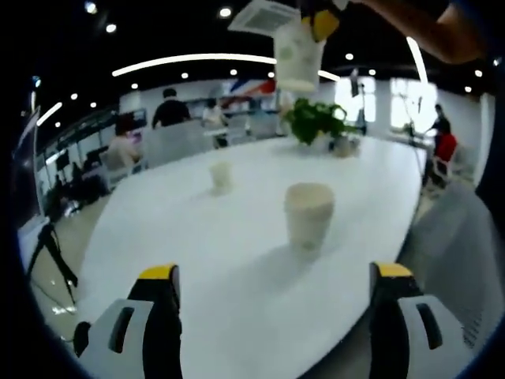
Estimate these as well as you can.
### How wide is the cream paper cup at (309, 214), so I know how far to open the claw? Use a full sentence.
A gripper closing on the cream paper cup at (309, 214) needs an opening of about 63 mm.

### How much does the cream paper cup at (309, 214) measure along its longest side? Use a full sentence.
The physical length of the cream paper cup at (309, 214) comes to roughly 105 mm.

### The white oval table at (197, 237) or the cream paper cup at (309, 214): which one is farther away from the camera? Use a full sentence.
Of the white oval table at (197, 237) and the cream paper cup at (309, 214), the more distant from the viewpoint is the white oval table.

